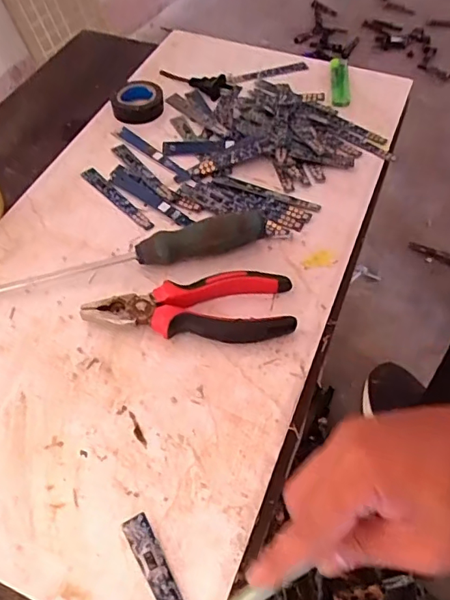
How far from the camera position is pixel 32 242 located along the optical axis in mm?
435

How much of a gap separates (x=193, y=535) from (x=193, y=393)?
93 mm

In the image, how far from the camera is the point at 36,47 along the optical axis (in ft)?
3.27

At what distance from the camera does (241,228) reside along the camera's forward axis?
416 millimetres

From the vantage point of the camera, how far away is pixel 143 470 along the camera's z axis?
0.32 meters

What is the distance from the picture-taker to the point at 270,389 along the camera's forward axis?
359 mm

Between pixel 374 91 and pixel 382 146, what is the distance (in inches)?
3.76

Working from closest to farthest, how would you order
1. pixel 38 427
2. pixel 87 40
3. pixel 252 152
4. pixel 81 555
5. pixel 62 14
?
pixel 81 555 → pixel 38 427 → pixel 252 152 → pixel 87 40 → pixel 62 14

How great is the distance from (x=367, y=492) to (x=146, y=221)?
29.4 centimetres

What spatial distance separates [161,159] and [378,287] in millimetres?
605

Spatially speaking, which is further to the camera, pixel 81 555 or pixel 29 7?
pixel 29 7

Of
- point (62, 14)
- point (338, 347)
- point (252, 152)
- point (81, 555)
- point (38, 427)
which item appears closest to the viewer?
point (81, 555)

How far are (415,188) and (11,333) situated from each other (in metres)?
0.96

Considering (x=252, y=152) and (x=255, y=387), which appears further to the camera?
(x=252, y=152)

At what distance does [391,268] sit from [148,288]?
69.9 cm

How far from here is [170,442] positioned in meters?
0.34

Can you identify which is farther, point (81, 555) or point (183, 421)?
point (183, 421)

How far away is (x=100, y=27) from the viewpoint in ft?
3.64

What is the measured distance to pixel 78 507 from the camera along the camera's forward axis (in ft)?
1.01

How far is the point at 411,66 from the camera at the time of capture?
4.698 feet

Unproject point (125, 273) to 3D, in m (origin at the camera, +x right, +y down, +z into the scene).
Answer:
(-0.082, -0.021, 0.415)

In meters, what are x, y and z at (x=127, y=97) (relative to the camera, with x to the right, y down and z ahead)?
(-0.102, -0.211, 0.530)

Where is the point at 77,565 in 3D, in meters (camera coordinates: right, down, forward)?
(-0.086, 0.155, 0.290)
